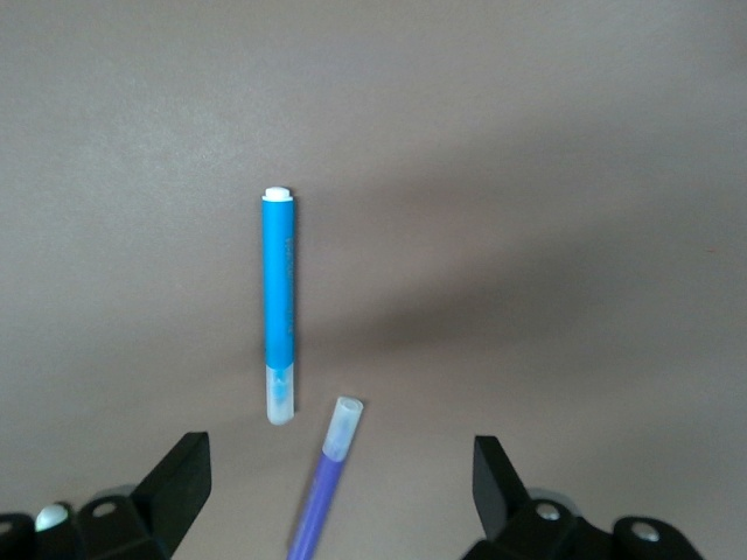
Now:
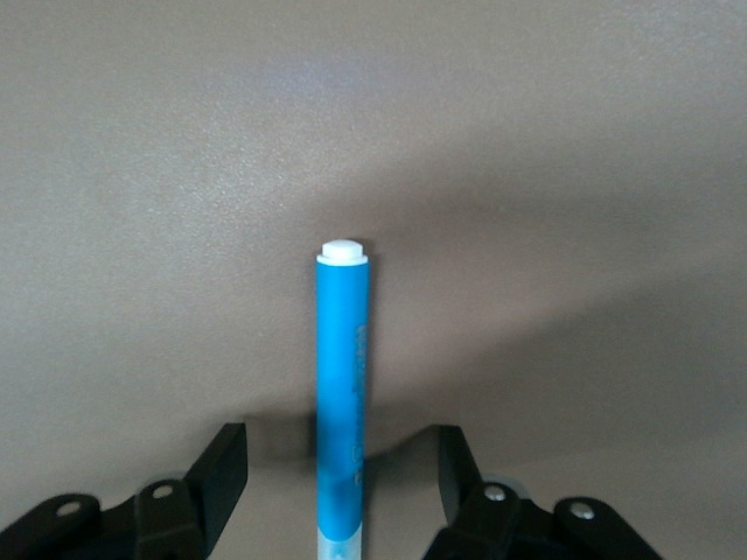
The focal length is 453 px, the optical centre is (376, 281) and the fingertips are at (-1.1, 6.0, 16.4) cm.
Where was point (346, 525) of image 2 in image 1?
[283, 359]
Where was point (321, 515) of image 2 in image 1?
[268, 353]
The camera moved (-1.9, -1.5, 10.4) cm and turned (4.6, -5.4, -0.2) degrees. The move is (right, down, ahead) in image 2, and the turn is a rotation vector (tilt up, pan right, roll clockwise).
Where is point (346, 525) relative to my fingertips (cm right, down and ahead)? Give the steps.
Match in image 1: (283, 359)
Lens distortion: small
Without the rotation = (283, 359) rotated by (-4.6, 5.4, 0.2) degrees = (325, 395)
Parallax in y = 395 - 525 = -130 px
Pixels from centre = 395 - 281 = 114 px
Depth = (focal length × move down - pixels from centre × move ahead) / parallax = (453 × (-1.5) - 114 × 10.4) / (-130) = (-679.5 - 1185.6) / (-130) = -1865.1 / (-130) = 14.3 cm
Right of the camera = (x - centre x) × depth / focal length = (346 - 376) × 14.3 / 453 = -0.9 cm
Down from the camera = (y - centre y) × depth / focal length = (525 - 281) × 14.3 / 453 = 7.7 cm
Offset = (right, down, depth) - fingertips = (-0.9, 7.7, 14.3) - (-1.1, 6.0, 16.4) = (0.2, 1.7, -2.1) cm
Between the fingers? maybe
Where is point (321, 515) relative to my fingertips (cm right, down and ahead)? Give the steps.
Match in image 1: (268, 353)
Lens distortion: small
Without the rotation = (268, 353) rotated by (-4.6, 5.4, 0.2) degrees = (311, 389)
Parallax in y = 389 - 515 = -126 px
Pixels from centre = 389 - 281 = 108 px
Depth = (focal length × move down - pixels from centre × move ahead) / parallax = (453 × (-1.5) - 108 × 10.4) / (-126) = (-679.5 - 1123.2) / (-126) = -1802.7 / (-126) = 14.3 cm
Right of the camera = (x - centre x) × depth / focal length = (321 - 376) × 14.3 / 453 = -1.7 cm
Down from the camera = (y - centre y) × depth / focal length = (515 - 281) × 14.3 / 453 = 7.4 cm
Offset = (right, down, depth) - fingertips = (-1.7, 7.4, 14.3) - (-1.1, 6.0, 16.4) = (-0.6, 1.4, -2.1) cm
Between the fingers? maybe
